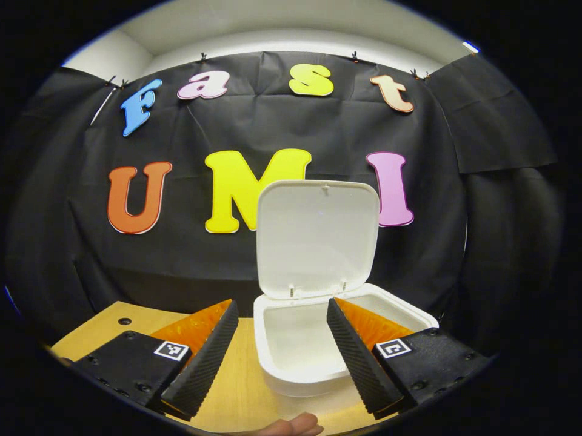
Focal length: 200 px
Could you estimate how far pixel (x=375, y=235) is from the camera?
roughly 266 millimeters
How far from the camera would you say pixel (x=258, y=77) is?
roughly 589 millimeters
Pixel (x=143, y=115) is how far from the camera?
roughly 518 millimeters
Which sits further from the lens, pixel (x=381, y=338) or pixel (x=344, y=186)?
pixel (x=344, y=186)
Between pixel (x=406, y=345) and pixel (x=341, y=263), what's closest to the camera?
pixel (x=406, y=345)
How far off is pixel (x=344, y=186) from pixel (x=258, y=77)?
roughly 732 millimeters
